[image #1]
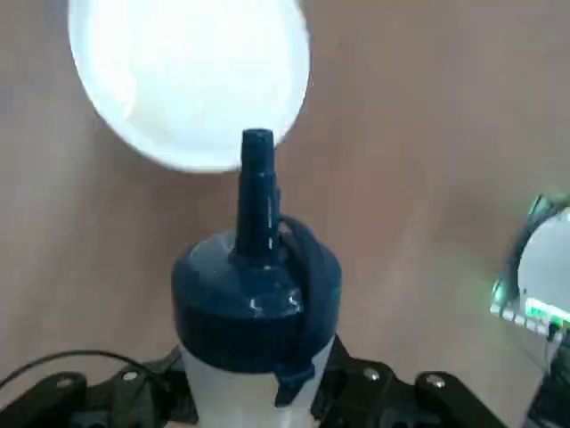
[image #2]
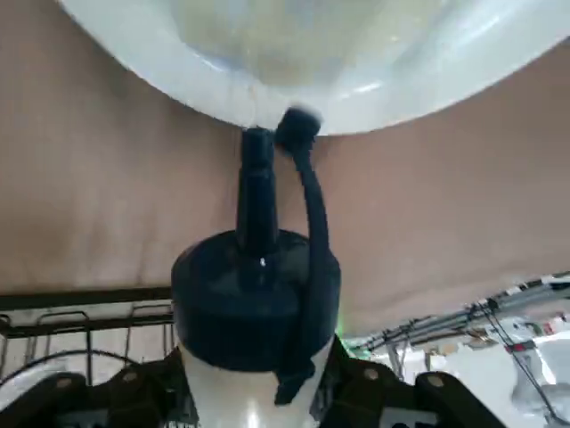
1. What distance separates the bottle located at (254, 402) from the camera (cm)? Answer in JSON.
{"estimate_cm": 9.6}
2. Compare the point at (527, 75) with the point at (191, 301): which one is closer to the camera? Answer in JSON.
{"estimate": "point at (191, 301)"}
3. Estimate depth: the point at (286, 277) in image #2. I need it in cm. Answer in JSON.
{"estimate_cm": 9.4}
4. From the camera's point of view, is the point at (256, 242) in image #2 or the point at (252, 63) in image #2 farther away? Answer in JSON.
{"estimate": "point at (252, 63) in image #2"}
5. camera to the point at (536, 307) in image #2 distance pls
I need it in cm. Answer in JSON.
{"estimate_cm": 136.7}
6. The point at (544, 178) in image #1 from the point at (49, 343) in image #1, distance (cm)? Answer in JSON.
{"estimate_cm": 66.2}
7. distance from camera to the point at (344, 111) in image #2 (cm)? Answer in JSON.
{"estimate_cm": 14.9}
